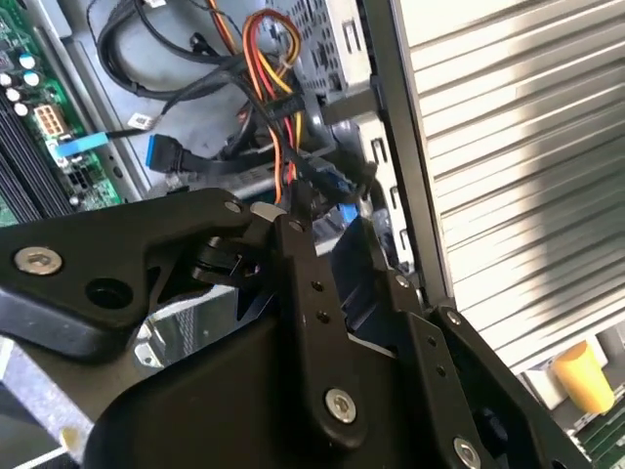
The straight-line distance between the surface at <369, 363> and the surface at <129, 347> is 4.9 cm.
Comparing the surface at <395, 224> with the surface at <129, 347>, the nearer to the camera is the surface at <129, 347>.
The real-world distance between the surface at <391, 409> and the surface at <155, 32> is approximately 27.2 cm.
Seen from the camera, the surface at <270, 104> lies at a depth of 16.9 cm.
